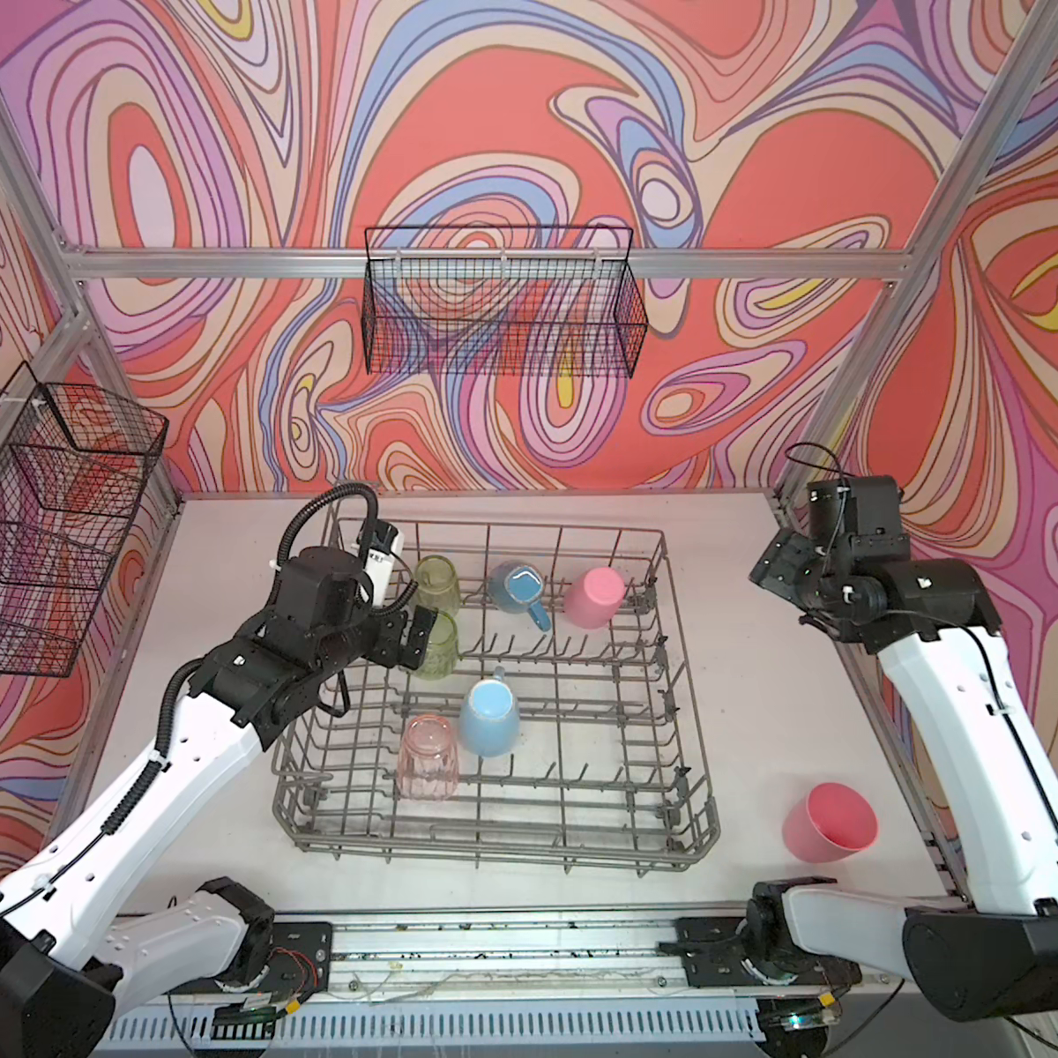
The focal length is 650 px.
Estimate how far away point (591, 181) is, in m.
0.876
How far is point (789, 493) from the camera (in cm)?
127.0
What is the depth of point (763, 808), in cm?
87.6
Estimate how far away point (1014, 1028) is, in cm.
71.3
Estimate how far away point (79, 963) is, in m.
0.407
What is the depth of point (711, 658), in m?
0.998
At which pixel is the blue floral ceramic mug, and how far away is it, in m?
(513, 587), 0.898 m
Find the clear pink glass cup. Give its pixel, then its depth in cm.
(428, 752), 78.4 cm
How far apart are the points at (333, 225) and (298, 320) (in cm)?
15.8
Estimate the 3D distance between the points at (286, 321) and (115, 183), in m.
0.276
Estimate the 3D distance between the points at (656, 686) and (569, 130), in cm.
75.8
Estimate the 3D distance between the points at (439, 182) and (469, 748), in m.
0.774
